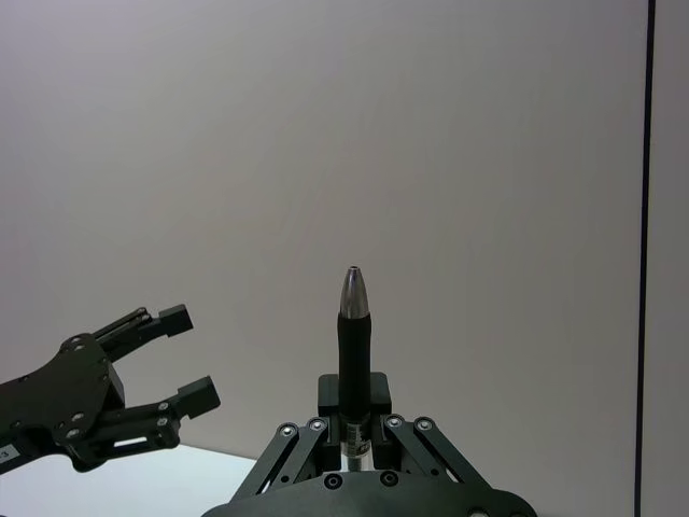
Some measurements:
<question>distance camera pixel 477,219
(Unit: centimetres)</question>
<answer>Approx. 35.9 cm.</answer>
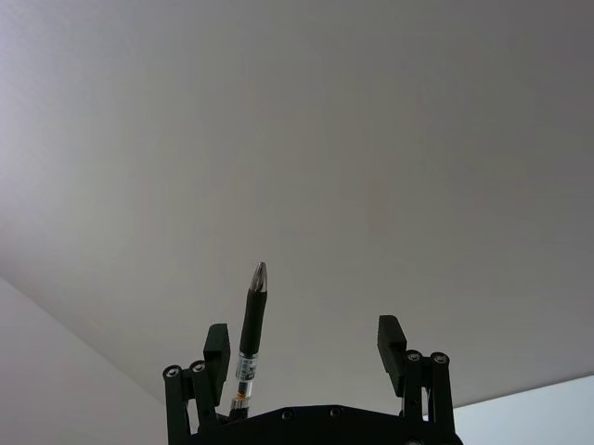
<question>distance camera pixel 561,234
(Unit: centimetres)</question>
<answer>Approx. 26.0 cm.</answer>
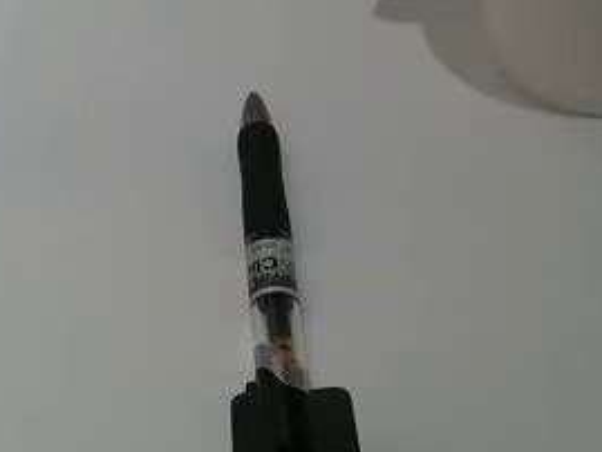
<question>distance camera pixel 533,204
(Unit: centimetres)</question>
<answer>Approx. 24.1 cm.</answer>
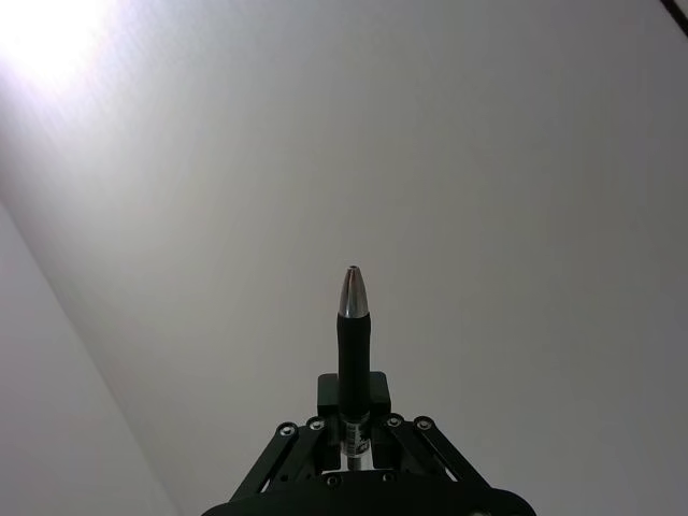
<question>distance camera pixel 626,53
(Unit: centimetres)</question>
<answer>Approx. 22.9 cm.</answer>
